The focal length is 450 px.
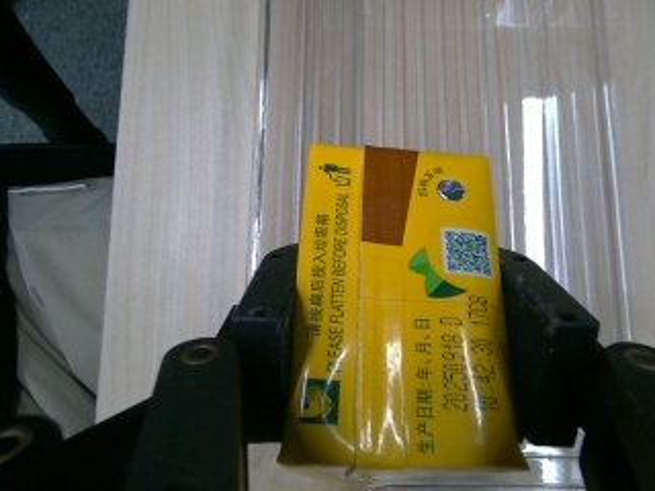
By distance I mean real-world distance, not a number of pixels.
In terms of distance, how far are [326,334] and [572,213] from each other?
177 millimetres

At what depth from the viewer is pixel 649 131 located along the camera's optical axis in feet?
0.676

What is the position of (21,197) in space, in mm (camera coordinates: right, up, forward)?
(-217, 34, 326)

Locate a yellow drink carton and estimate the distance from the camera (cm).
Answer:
(396, 307), 7.0 cm

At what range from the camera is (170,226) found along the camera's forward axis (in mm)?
214

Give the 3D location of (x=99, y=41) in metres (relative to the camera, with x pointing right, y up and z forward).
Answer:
(-0.473, 0.424, 0.943)

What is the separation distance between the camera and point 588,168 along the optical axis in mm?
205

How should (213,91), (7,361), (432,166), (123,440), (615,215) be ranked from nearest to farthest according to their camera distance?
(123,440)
(432,166)
(615,215)
(213,91)
(7,361)

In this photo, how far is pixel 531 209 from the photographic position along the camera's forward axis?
203 millimetres

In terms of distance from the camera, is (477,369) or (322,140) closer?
(477,369)

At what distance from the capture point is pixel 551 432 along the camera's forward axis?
0.067 metres

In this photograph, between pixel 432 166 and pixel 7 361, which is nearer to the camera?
pixel 432 166

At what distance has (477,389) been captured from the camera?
6.7 cm

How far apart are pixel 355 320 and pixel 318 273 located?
0.010 meters

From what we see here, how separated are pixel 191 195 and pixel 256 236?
0.124 feet

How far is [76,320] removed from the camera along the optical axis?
297mm

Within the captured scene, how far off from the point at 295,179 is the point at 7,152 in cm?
35.8

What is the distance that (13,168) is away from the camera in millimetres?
401
